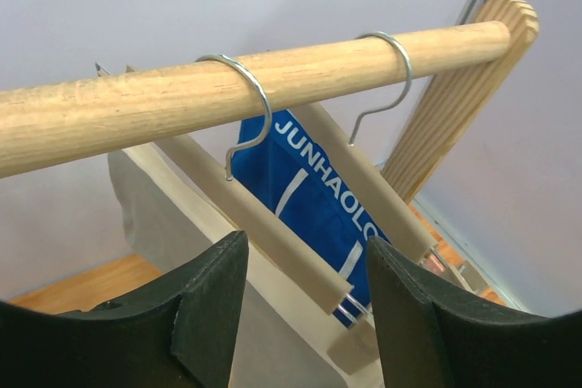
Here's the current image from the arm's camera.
For the fingertips to be even with the metal hook seen at [380, 35], the arm must advance 11.4 cm.
Relative to the gripper, the metal hook seen at [380, 35] is on the right.
